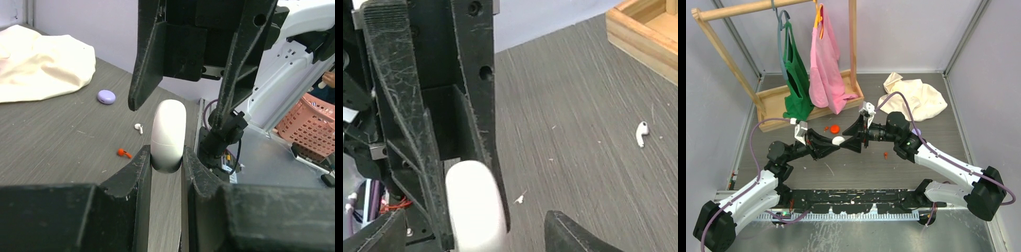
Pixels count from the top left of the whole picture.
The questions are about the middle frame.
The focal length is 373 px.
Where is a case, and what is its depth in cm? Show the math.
Pixel: (477, 214)
Edge pixels: (450, 220), (503, 211)
Span in the image = √((503 − 450)² + (220 − 211)²) = 54 px
Actual span ≈ 2.2 cm
Distance = focal length × actual span / span in the image = 373 × 2.2 / 54 = 15.2 cm
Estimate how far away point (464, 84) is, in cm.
18.9
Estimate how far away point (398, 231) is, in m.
0.139
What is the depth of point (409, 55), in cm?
18.0
